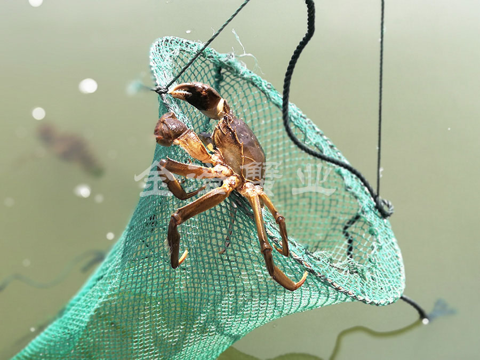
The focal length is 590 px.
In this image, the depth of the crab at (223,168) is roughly 0.46 metres.
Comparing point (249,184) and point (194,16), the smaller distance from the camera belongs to point (249,184).
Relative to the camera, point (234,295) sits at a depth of 0.47 metres.
